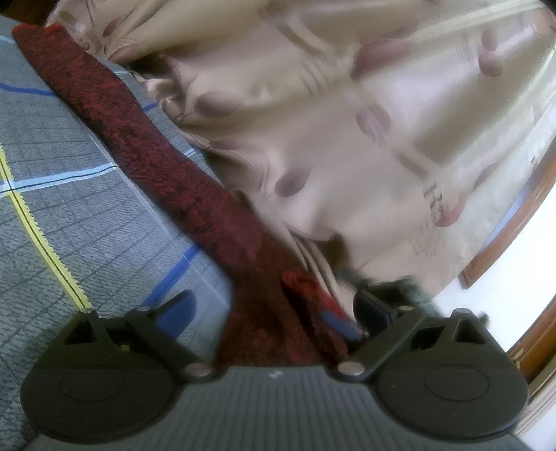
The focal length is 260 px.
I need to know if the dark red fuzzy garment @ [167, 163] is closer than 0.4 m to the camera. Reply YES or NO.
YES
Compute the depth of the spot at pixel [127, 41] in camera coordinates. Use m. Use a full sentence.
The spot at pixel [127, 41] lies at roughly 0.318 m from the camera.
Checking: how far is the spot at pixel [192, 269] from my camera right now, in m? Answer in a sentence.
The camera's distance to the spot at pixel [192, 269] comes out to 0.207 m.
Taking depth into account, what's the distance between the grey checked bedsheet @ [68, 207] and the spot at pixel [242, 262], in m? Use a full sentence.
Measured point to point, the grey checked bedsheet @ [68, 207] and the spot at pixel [242, 262] are 0.164 m apart.
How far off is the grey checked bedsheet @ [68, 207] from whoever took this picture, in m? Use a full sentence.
Along the camera's viewing axis, the grey checked bedsheet @ [68, 207] is 0.122 m out.
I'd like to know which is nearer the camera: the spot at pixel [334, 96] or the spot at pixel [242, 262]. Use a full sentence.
Checking the spot at pixel [334, 96] against the spot at pixel [242, 262], the one with less depth is the spot at pixel [242, 262].
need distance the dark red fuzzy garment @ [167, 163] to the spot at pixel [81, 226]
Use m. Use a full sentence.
The dark red fuzzy garment @ [167, 163] and the spot at pixel [81, 226] are 0.136 m apart.
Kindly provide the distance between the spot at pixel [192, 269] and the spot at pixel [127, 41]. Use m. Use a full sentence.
The direct distance between the spot at pixel [192, 269] and the spot at pixel [127, 41] works out to 0.443 m.
